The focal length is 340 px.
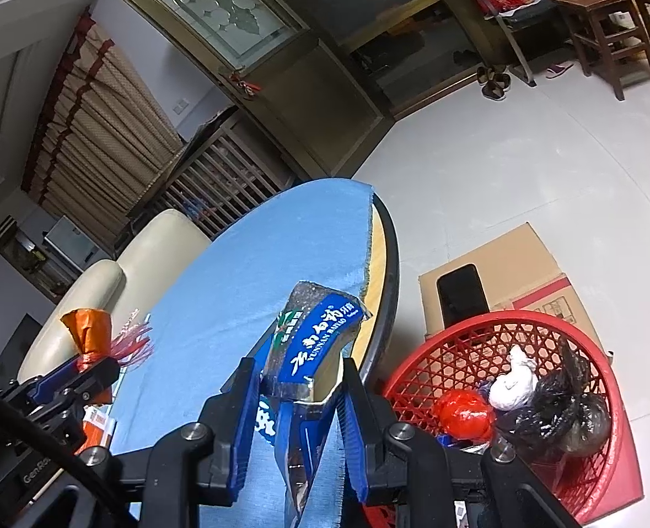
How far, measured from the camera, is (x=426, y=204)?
1551 millimetres

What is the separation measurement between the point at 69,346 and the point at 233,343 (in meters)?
0.63

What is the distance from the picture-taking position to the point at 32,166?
3172 millimetres

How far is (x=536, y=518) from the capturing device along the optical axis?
49 millimetres

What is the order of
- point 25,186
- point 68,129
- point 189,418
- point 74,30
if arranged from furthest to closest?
point 25,186 > point 68,129 > point 74,30 > point 189,418

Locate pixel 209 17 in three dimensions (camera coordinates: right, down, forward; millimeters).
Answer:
(-676, -1564, 1620)

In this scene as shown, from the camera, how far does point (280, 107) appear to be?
76.82 inches

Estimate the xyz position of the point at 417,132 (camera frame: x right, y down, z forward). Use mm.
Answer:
(653, -916, 2180)

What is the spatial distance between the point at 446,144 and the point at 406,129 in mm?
612

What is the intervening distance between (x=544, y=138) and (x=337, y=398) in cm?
166.9

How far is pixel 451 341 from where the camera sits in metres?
0.33

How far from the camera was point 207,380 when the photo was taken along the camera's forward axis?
1.535ft

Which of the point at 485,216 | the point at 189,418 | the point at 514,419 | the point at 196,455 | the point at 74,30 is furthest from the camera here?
the point at 74,30

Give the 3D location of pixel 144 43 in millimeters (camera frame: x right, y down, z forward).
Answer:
(-1507, -1964, 2183)

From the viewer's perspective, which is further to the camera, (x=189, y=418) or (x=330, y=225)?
(x=330, y=225)

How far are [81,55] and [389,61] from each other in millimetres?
2827

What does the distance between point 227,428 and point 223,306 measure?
56.2 centimetres

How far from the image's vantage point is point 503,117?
159.1 cm

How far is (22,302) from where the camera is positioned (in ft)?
10.37

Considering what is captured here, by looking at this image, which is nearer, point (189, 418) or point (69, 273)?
point (189, 418)

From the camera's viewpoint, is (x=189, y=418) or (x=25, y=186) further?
(x=25, y=186)

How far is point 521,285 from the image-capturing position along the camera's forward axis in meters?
0.45

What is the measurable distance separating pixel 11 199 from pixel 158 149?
2.92m
